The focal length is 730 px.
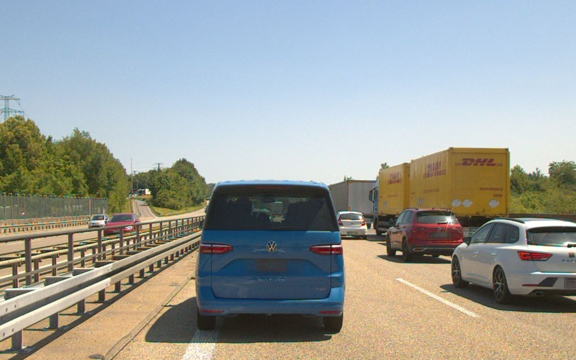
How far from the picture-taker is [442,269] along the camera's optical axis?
19.3 m

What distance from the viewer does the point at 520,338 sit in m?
8.88

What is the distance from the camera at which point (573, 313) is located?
1127 cm

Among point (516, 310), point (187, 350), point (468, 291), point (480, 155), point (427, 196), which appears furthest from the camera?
point (427, 196)

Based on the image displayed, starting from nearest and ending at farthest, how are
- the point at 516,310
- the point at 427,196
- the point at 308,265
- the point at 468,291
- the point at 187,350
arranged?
1. the point at 187,350
2. the point at 308,265
3. the point at 516,310
4. the point at 468,291
5. the point at 427,196

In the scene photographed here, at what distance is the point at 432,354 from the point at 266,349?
181cm

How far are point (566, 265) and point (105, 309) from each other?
7258 mm

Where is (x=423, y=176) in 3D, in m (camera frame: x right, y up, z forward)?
(6.37, 0.13, 34.30)

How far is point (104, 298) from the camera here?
37.5 ft

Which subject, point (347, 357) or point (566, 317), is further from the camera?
point (566, 317)

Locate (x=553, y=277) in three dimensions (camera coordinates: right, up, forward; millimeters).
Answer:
(4314, -1512, 11795)

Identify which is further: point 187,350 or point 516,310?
point 516,310

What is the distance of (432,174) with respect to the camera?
1281 inches

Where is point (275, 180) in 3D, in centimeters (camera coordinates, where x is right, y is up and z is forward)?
(-16, -1, 936)

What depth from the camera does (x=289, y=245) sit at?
8.71m

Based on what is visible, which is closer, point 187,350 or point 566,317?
point 187,350

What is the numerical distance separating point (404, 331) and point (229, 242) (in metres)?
2.61

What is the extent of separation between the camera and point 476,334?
9.17m

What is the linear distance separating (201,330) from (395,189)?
3254 centimetres

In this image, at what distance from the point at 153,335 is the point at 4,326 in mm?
3078

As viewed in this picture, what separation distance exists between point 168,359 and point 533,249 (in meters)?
6.85

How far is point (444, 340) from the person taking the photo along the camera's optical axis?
28.4 ft

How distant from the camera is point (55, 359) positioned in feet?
22.6
